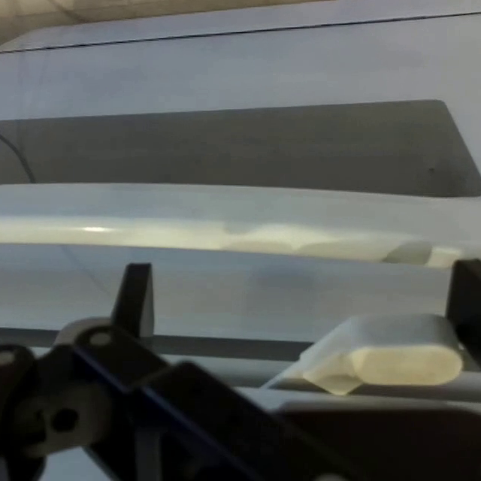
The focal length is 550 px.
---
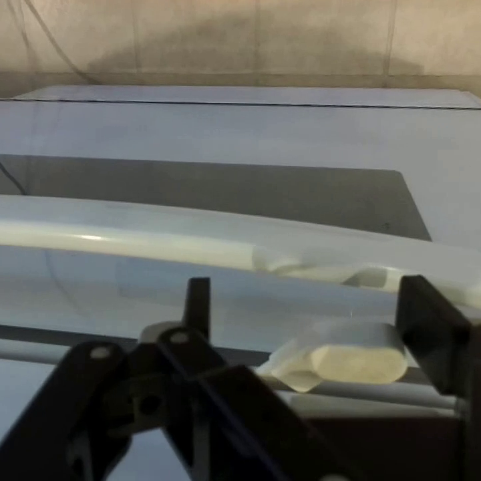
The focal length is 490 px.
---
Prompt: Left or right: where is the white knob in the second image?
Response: right

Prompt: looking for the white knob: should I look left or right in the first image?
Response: right

